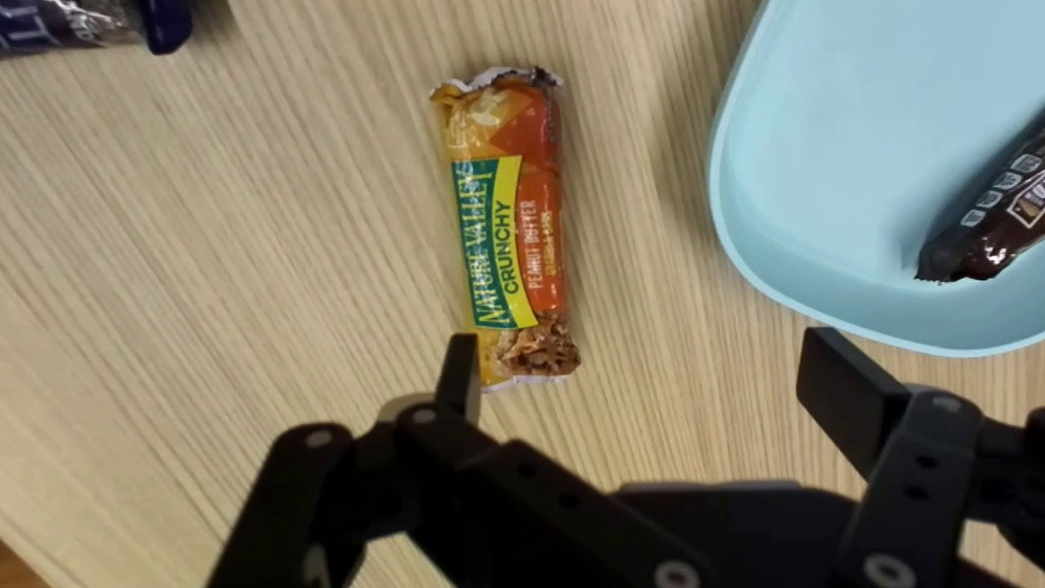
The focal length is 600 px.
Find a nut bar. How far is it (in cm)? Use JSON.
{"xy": [499, 109], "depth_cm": 19.5}
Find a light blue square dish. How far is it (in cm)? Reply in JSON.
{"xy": [887, 91], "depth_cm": 22.2}
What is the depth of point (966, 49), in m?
0.217
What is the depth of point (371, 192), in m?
0.229
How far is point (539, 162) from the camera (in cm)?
20.2
